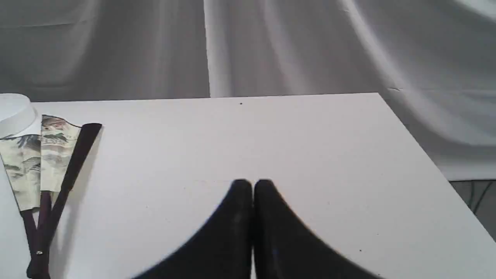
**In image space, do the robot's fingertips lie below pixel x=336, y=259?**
no

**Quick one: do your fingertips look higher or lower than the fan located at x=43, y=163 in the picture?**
lower

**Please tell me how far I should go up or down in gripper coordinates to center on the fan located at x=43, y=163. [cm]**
down: 14 cm

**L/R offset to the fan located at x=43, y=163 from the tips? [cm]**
left: 27 cm

